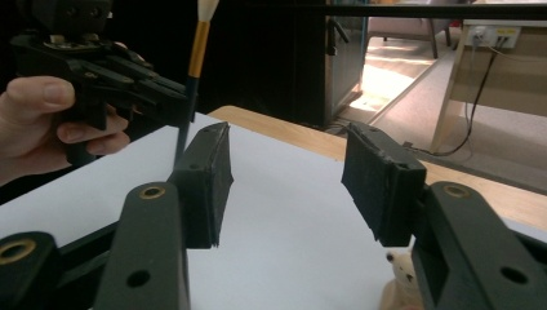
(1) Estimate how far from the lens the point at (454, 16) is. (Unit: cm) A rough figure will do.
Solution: about 91 cm
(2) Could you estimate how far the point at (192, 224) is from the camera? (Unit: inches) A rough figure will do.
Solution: about 3 in
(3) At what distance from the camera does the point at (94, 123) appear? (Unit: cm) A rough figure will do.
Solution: about 22 cm
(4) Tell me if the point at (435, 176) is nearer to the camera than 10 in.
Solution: no
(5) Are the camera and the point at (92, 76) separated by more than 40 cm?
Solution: no
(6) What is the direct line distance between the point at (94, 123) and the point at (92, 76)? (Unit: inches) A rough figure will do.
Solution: about 2 in
